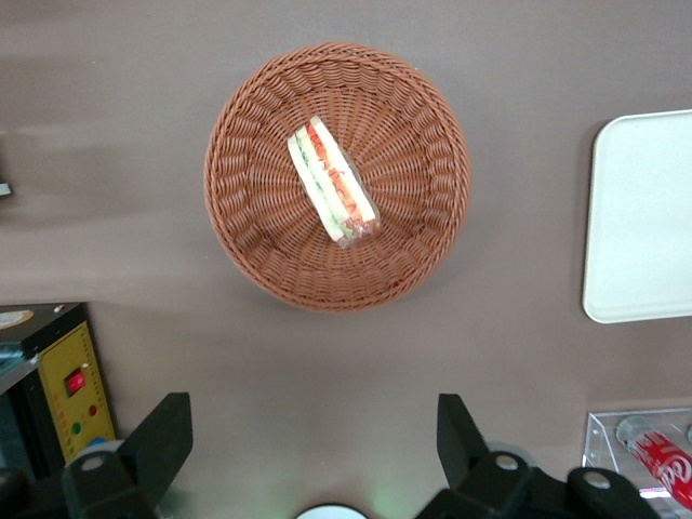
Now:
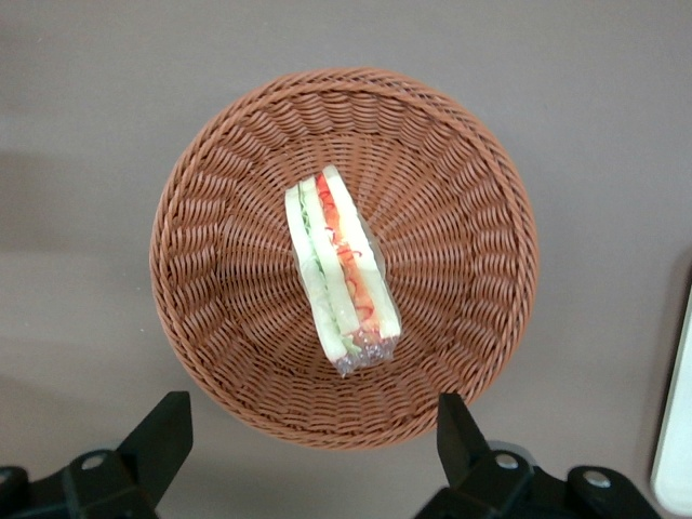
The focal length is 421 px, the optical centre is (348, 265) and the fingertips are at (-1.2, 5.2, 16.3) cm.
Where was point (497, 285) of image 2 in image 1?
[445, 181]
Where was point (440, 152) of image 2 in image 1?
[390, 92]
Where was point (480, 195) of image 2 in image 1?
[423, 118]
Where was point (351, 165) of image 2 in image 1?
[330, 113]
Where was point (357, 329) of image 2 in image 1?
[347, 218]
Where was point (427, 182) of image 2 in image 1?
[385, 115]
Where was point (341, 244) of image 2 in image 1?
[330, 169]
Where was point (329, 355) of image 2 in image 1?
[333, 237]
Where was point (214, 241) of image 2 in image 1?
[244, 184]
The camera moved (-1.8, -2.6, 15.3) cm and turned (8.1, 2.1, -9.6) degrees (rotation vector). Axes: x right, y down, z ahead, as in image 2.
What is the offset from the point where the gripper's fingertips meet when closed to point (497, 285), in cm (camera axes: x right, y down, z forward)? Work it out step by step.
Match in image 1: (445, 181)
Lens distortion: small
Without the rotation = (445, 181) rotated by (-8.1, -2.1, 9.6) degrees = (435, 257)
Disparity in x = 435 - 497 = -62 px
Pixels from centre = 435 - 348 = 87 px
Depth = (focal length * move right - pixels from centre * move ahead) / disparity = (421 * (-1.8) - 87 * 15.3) / (-62) = (-757.8 - 1331.1) / (-62) = -2088.9 / (-62) = 33.7 cm
Right of the camera = (x - centre x) * depth / focal length = (497 - 348) * 33.7 / 421 = 11.9 cm
Down from the camera = (y - centre y) * depth / focal length = (285 - 265) * 33.7 / 421 = 1.6 cm
Offset = (right, down, depth) - fingertips = (11.9, 1.6, 33.7) - (-1.2, 5.2, 16.3) = (13.1, -3.6, 17.4) cm
Between the fingers? no
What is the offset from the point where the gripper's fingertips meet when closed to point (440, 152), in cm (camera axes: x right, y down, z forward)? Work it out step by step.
Match in image 1: (390, 92)
Lens distortion: small
Without the rotation = (390, 92) rotated by (-8.1, -2.1, 9.6) degrees = (395, 166)
Disparity in x = 395 - 440 = -45 px
Pixels from centre = 395 - 348 = 47 px
Depth = (focal length * move right - pixels from centre * move ahead) / disparity = (421 * (-1.8) - 47 * 15.3) / (-45) = (-757.8 - 719.1) / (-45) = -1476.9 / (-45) = 32.8 cm
Right of the camera = (x - centre x) * depth / focal length = (440 - 348) * 32.8 / 421 = 7.2 cm
Down from the camera = (y - centre y) * depth / focal length = (152 - 265) * 32.8 / 421 = -8.8 cm
Offset = (right, down, depth) - fingertips = (7.2, -8.8, 32.8) - (-1.2, 5.2, 16.3) = (8.4, -14.0, 16.5) cm
Between the fingers? no
